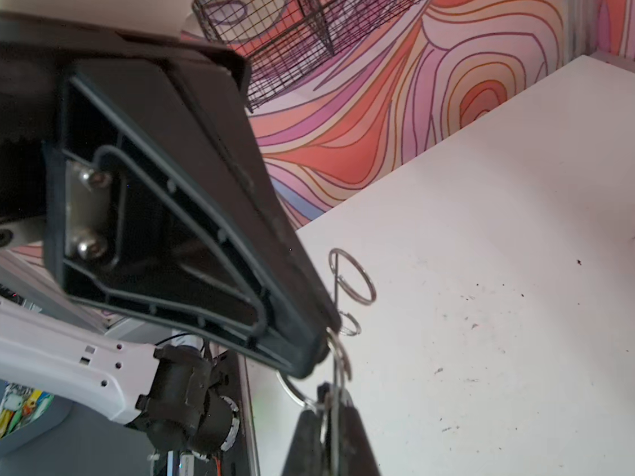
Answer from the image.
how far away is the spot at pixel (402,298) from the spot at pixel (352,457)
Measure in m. It comes to 0.444 m.
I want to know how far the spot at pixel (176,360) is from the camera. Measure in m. Roughly 0.418 m from the viewpoint.
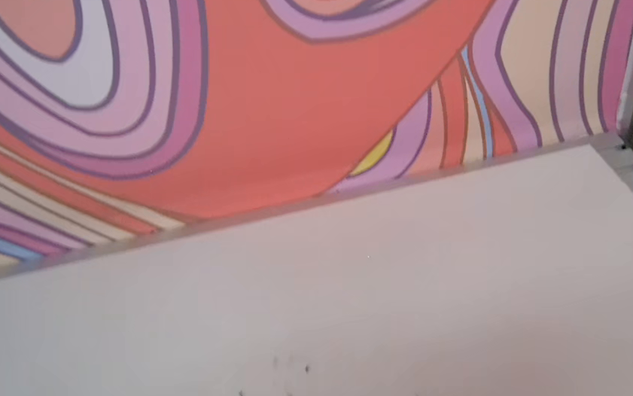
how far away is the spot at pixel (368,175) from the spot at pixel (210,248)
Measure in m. It comes to 0.146 m.
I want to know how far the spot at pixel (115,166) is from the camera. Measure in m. Roughly 0.443 m from the viewpoint.
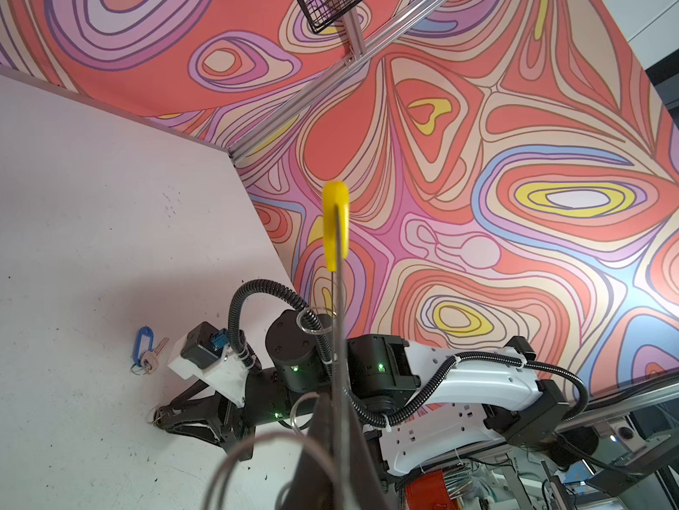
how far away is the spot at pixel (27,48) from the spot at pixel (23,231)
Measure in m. It comes to 0.269 m.
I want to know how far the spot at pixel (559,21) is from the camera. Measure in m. Roughly 0.661 m from the viewpoint.
